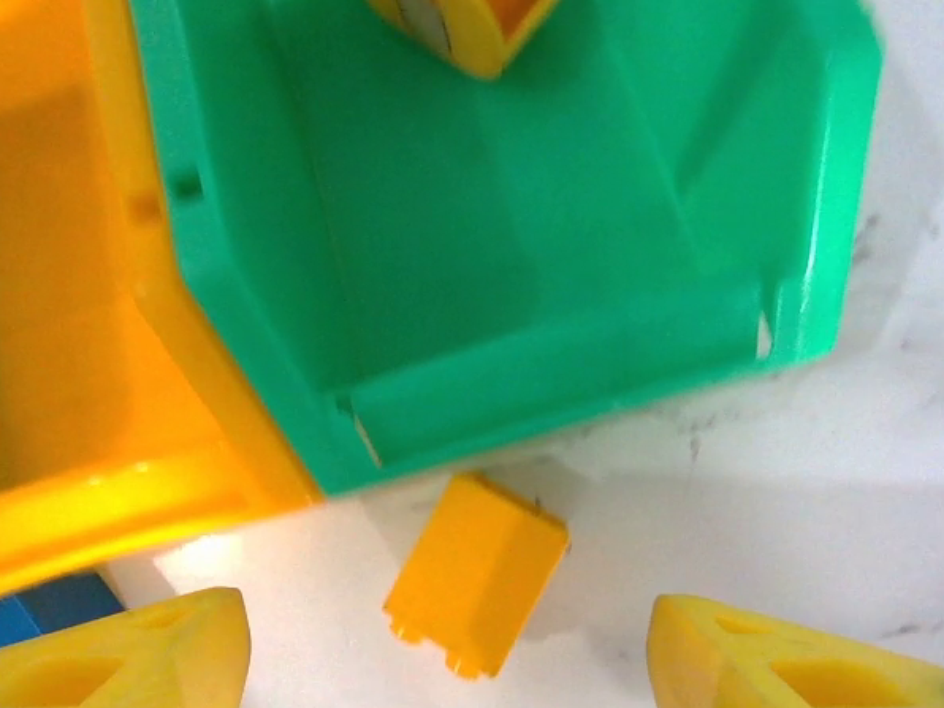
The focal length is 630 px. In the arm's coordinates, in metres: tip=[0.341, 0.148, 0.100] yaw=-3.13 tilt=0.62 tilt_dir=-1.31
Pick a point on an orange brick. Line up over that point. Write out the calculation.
Orange brick: pixel (477, 575)
Spot straight below the gripper: (490, 576)
Gap right in the image ≈ -0.003 m
Gap up in the image ≈ 0.000 m
Image right, in the arm's axes = (cos(yaw), sin(yaw)) = (cos(-3.13), sin(-3.13)) = (-1.000, -0.012)
Image up, in the arm's axes = (-sin(yaw), cos(yaw)) = (0.012, -1.000)
Move = gap right × image right + gap up × image up = -0.003 × (-1.000, -0.012) + 0.000 × (0.012, -1.000) = (0.003, 0.000) m
New position = tip + move = (0.341, 0.148) + (0.003, 0.000) = (0.344, 0.148) m
Length of the move = √(0.003² + 0.000²) = 0.003 m
Already lined up (within 0.02 m)? 0.003 < 0.02, so yes
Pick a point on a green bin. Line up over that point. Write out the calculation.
Green bin: pixel (572, 238)
Spot straight below the gripper: (490, 576)
Gap right in the image ≈ 0.022 m
Gap up in the image ≈ 0.092 m
Image right, in the arm's axes = (cos(yaw), sin(yaw)) = (cos(-3.13), sin(-3.13)) = (-1.000, -0.012)
Image up, in the arm's axes = (-sin(yaw), cos(yaw)) = (0.012, -1.000)
Move = gap right × image right + gap up × image up = 0.022 × (-1.000, -0.012) + 0.092 × (0.012, -1.000) = (-0.021, -0.092) m
New position = tip + move = (0.341, 0.148) + (-0.021, -0.092) = (0.320, 0.056) m
Length of the move = √((-0.021)² + (-0.092)²) = 0.094 m
Already lined up (within 0.02 m)? 0.094 ≥ 0.02, so no
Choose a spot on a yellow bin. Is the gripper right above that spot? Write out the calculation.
Yellow bin: pixel (34, 238)
Spot straight below the gripper: (490, 576)
Gap right in the image ≈ -0.158 m
Gap up in the image ≈ 0.104 m
Image right, in the arm's axes = (cos(yaw), sin(yaw)) = (cos(-3.13), sin(-3.13)) = (-1.000, -0.012)
Image up, in the arm's axes = (-sin(yaw), cos(yaw)) = (0.012, -1.000)
Move = gap right × image right + gap up × image up = -0.158 × (-1.000, -0.012) + 0.104 × (0.012, -1.000) = (0.159, -0.102) m
New position = tip + move = (0.341, 0.148) + (0.159, -0.102) = (0.500, 0.046) m
Length of the move = √(0.159² + (-0.102)²) = 0.189 m
Lined up (within 0.02 m)? 0.189 ≥ 0.02, so no
